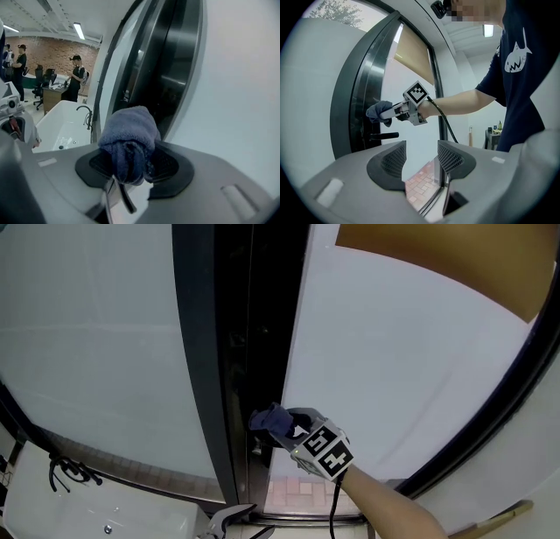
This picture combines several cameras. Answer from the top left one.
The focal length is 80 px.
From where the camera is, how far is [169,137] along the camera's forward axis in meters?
0.12

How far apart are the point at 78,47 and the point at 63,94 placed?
2.83 m

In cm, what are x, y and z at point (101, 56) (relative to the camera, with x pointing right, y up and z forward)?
(-121.8, 173.4, 190.3)

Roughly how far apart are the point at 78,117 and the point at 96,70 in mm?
1573

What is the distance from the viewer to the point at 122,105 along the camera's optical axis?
0.18m

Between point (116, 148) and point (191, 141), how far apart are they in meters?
0.09

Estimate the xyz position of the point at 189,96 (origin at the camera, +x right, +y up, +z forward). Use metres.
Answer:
(0.070, 0.020, 0.100)

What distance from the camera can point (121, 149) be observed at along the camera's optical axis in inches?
3.10

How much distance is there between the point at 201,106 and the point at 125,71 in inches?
6.41

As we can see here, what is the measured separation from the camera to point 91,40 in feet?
7.31

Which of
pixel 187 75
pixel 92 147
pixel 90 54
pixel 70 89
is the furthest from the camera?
pixel 90 54

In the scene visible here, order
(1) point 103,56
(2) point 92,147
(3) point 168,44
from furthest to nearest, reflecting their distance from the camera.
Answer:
(1) point 103,56 → (3) point 168,44 → (2) point 92,147

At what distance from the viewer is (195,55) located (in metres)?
0.08

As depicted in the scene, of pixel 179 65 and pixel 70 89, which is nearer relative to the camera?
pixel 179 65

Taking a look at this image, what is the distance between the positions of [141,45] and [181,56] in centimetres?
9.4

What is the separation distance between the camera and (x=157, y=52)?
12.8cm

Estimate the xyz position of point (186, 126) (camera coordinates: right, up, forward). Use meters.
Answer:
(0.065, -0.021, 0.103)

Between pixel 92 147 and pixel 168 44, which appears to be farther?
pixel 168 44

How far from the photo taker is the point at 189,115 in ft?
0.33

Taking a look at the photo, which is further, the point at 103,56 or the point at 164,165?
the point at 103,56

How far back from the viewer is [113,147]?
0.256 ft

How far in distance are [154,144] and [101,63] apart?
2739 mm

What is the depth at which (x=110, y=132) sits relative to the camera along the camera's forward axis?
0.257 feet
